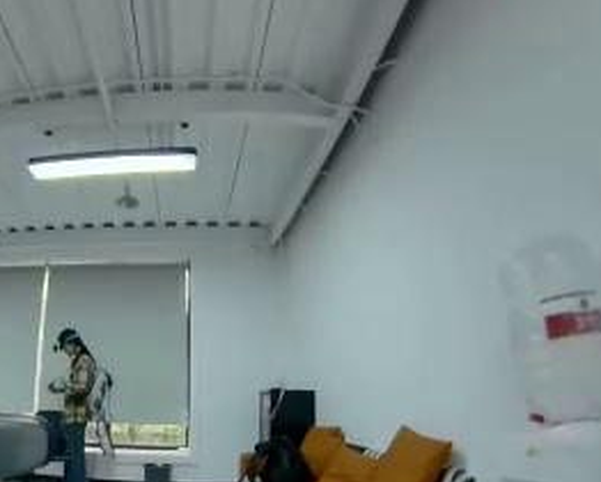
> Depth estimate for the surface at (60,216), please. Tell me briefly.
Depth: 3.18 m.
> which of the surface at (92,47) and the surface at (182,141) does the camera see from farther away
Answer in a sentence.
The surface at (182,141) lies farther out.
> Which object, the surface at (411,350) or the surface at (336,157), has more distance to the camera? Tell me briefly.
the surface at (336,157)
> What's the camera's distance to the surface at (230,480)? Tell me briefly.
About 2.99 m.
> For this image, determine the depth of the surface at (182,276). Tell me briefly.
3.84 m from the camera.
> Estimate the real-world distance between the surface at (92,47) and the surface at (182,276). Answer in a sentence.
It's about 2.67 m.
